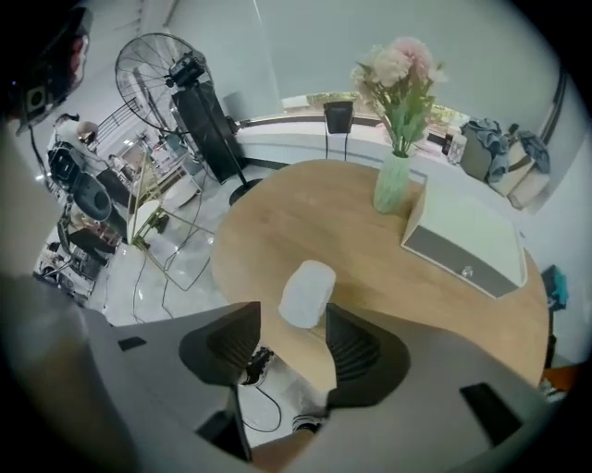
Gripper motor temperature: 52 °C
<question>How much farther from the viewer is the spot at pixel (343, 158) than the spot at pixel (241, 268), in cm?</question>
<answer>54.3 centimetres.</answer>
<question>Give me the range from the camera to the pale green vase at (391, 182). I need it in cm.</question>
<answer>20.6 centimetres.</answer>
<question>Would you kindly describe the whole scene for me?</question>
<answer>A gripper with dark fingertips reaches towards a wooden table holding a small white object, a box and a vase of flowers. Behind it, a large black fan stands on the floor beside a low ledge. The left side of the room is cluttered with equipment and cables.</answer>
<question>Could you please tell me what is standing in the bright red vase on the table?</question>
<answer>Flowers, but the vase is pale green.</answer>
<question>Say how far the spot at pixel (241, 175) is from the pale green vase at (391, 182). I need it in cm.</question>
<answer>114.3 centimetres.</answer>
<question>What distance is the table at (304, 208) from the camera at, in cm?</question>
<answer>33.0 centimetres.</answer>
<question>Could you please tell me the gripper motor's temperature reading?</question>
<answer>52 °C</answer>
